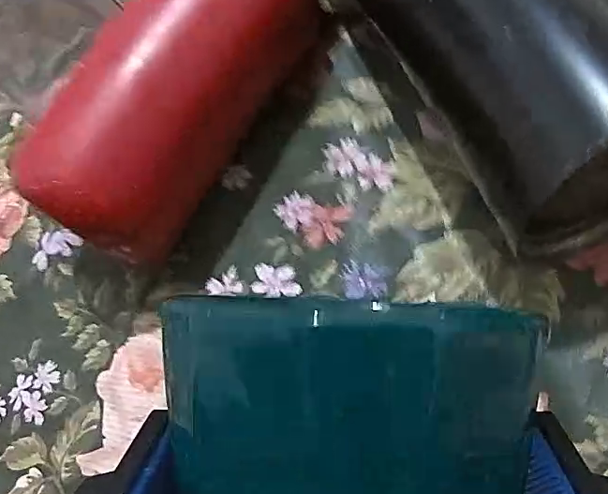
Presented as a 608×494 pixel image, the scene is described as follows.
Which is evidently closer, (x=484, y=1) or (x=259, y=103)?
(x=484, y=1)

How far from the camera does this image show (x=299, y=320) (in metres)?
0.081

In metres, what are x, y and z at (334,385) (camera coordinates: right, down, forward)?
(0.004, 0.020, 0.083)

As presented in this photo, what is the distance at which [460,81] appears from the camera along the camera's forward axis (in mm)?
130

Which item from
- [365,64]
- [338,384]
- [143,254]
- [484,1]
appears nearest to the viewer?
[338,384]

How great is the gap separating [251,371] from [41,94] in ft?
0.714

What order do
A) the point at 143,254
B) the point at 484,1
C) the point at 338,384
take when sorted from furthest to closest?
1. the point at 143,254
2. the point at 484,1
3. the point at 338,384

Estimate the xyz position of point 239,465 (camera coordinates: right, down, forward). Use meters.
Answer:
(-0.011, 0.035, 0.089)

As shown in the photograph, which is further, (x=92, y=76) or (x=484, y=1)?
(x=92, y=76)

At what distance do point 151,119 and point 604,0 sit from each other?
0.406ft

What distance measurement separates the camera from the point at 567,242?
0.147 meters

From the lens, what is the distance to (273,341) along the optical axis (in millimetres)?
83

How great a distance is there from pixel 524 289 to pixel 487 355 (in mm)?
69

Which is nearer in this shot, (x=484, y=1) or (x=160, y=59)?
(x=484, y=1)

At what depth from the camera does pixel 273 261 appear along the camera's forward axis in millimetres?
181

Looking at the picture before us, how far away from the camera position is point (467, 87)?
0.423 feet

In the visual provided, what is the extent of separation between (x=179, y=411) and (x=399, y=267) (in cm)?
8.8

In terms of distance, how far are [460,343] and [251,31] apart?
12.4 centimetres

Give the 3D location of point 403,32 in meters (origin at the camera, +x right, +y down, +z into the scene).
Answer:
(0.026, -0.059, 0.150)

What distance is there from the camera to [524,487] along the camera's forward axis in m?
0.102

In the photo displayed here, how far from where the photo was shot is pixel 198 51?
0.164 metres

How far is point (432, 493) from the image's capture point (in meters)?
0.090

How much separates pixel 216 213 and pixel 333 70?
0.065 meters
